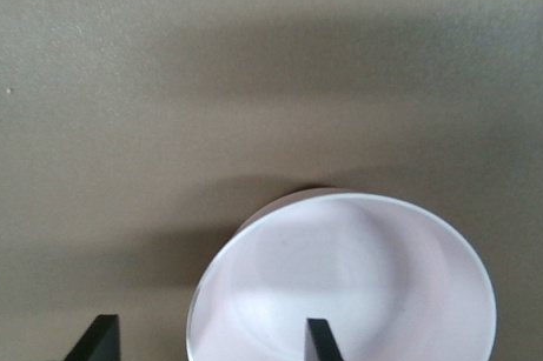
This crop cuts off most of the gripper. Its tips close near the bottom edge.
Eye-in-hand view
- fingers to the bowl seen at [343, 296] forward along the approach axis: 4.7 centimetres
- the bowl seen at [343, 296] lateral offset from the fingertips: 5.8 centimetres to the right
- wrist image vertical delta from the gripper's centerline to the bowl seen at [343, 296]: 0.5 centimetres up
